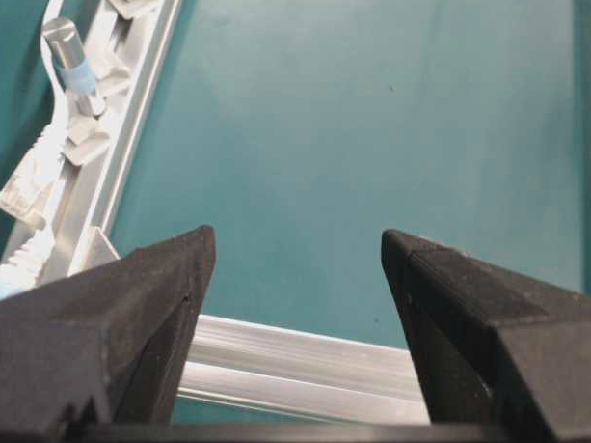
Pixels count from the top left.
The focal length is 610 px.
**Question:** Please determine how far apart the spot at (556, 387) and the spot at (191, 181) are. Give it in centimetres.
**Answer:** 22.7 cm

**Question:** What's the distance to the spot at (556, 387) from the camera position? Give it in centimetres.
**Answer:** 8.2 cm

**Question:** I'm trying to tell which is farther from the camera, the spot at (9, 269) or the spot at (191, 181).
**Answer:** The spot at (191, 181)

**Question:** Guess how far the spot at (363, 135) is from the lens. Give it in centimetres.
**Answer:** 30.5 cm

